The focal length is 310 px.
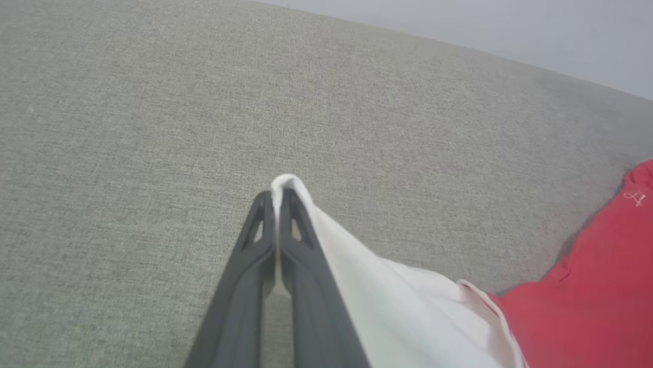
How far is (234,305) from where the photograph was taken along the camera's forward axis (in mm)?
62

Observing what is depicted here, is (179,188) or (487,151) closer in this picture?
(179,188)

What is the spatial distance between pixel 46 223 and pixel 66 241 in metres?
0.02

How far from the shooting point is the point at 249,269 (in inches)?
2.79

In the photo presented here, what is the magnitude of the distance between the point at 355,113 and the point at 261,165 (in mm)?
100

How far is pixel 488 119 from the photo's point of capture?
0.31m

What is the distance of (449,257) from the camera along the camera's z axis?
0.670 feet

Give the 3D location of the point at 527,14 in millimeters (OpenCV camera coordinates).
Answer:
(358, -303, 576)

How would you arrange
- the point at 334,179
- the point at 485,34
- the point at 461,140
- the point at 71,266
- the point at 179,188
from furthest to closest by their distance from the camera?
the point at 485,34 → the point at 461,140 → the point at 334,179 → the point at 179,188 → the point at 71,266

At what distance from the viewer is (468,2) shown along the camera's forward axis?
554 millimetres

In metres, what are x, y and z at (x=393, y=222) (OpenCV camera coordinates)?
(0.042, 0.024, 0.207)

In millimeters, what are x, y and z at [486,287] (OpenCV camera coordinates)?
(97, 63, 201)

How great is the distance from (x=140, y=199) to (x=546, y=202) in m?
0.29

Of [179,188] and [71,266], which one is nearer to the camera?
[71,266]

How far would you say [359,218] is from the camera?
0.660ft

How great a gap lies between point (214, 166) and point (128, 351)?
0.354ft

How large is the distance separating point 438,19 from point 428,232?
508mm

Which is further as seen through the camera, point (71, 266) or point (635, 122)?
point (635, 122)

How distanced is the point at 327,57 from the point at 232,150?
0.535 feet

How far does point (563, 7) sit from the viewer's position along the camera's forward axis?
0.57 m

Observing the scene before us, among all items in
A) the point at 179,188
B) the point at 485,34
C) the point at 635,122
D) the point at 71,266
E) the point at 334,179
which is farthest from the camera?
the point at 485,34

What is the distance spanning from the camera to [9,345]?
11.8cm

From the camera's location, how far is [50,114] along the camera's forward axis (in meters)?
0.18
